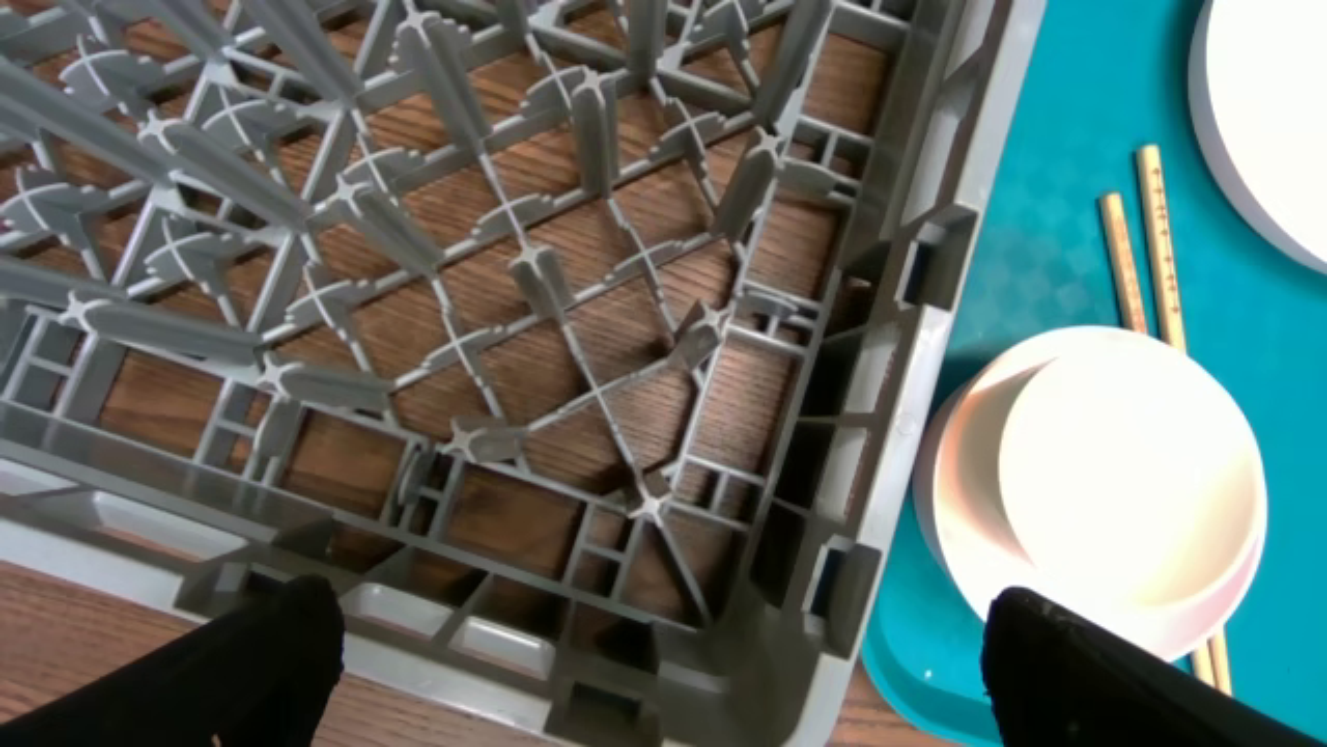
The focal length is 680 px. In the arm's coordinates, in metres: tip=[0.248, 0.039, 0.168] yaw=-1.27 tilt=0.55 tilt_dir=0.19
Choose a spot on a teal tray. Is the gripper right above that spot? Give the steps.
Teal tray: at (1104, 104)
Spot straight below the gripper: (631, 504)
Gap right in the picture ≈ 0.202 m
Gap up in the picture ≈ 0.173 m
Picture right, in the arm's axes = (cos(yaw), sin(yaw)) = (cos(-1.27), sin(-1.27)) = (0.296, -0.955)
Picture up, in the arm's axes = (-sin(yaw), cos(yaw)) = (0.955, 0.296)
Move = gap right · picture right + gap up · picture up = 0.202 · (0.296, -0.955) + 0.173 · (0.955, 0.296) = (0.225, -0.142) m
New position = tip + move = (0.248, 0.039) + (0.225, -0.142) = (0.473, -0.103) m
Distance to move = √(0.225² + (-0.142)²) = 0.266 m
Lined up (within 0.02 m)? 0.266 ≥ 0.02, so no
